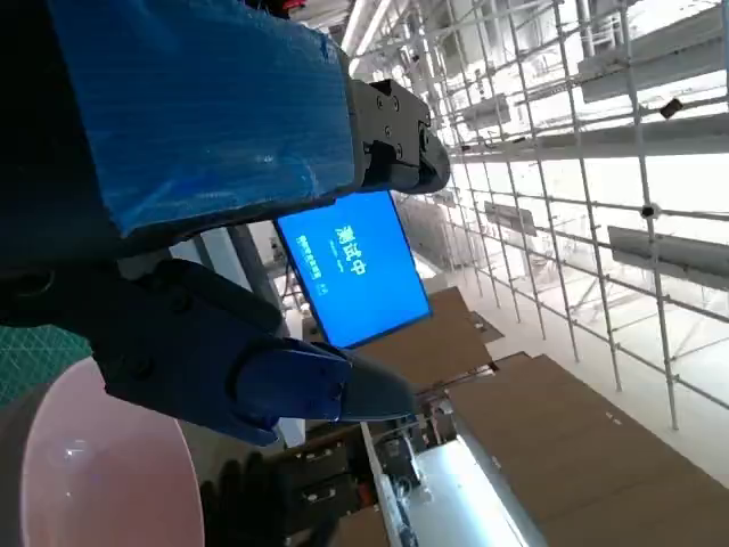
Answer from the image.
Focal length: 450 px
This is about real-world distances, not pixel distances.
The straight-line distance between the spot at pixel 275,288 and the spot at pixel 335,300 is 0.19 m.
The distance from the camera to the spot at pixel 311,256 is 1.35 m.
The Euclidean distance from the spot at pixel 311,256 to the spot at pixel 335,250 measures 0.07 m.
